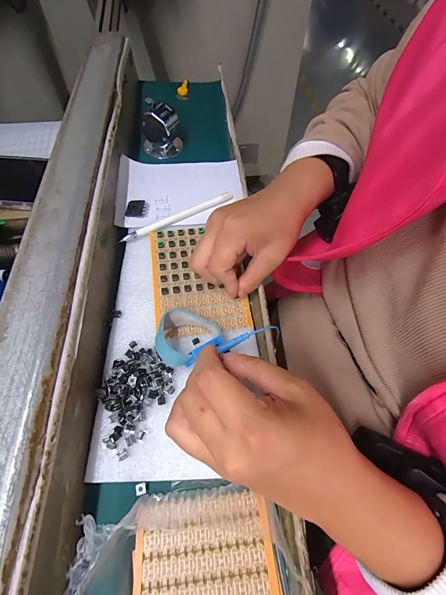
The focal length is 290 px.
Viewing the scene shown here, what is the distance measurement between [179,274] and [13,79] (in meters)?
0.939

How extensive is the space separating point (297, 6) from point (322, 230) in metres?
0.913

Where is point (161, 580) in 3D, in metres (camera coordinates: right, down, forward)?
(-0.037, 0.170, 0.176)

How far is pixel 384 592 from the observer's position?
16.1 cm

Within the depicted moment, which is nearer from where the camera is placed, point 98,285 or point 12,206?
point 98,285

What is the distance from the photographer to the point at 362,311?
235 mm

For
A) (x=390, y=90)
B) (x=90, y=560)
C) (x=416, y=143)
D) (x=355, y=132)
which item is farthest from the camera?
(x=355, y=132)

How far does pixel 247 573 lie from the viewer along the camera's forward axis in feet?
0.578

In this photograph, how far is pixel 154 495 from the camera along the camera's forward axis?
20.4cm

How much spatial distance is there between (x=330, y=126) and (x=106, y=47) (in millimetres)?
353

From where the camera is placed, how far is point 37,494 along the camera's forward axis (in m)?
0.159

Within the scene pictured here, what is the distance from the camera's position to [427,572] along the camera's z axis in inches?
5.90

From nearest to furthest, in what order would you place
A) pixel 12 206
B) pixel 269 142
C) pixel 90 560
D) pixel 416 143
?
pixel 90 560, pixel 416 143, pixel 12 206, pixel 269 142

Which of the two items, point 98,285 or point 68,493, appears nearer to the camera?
point 68,493

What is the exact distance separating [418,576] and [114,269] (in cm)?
30.4

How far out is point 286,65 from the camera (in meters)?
0.942

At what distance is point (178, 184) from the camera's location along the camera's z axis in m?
0.357

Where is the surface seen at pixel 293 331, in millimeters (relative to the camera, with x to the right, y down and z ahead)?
(79, 37, 324)

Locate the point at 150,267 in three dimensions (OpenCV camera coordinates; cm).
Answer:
(-7.2, -3.0, 29.2)

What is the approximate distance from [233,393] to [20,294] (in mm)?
172

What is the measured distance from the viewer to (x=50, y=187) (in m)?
0.271

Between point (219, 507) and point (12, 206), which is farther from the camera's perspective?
point (12, 206)
